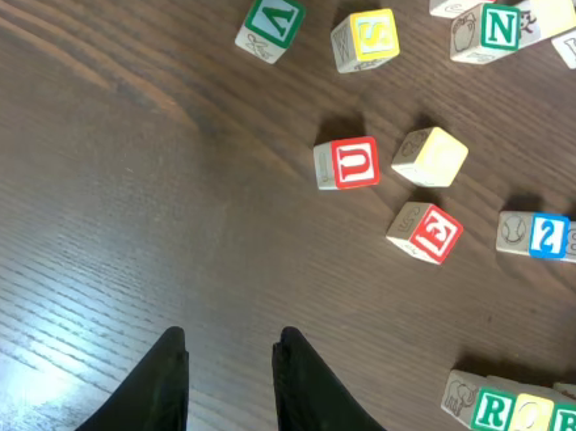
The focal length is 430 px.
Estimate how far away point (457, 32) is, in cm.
30.1
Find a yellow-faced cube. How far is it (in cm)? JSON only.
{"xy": [432, 153], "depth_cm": 27.4}
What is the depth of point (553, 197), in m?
0.325
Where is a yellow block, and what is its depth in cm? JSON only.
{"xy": [374, 24], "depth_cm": 26.5}
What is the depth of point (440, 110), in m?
0.308
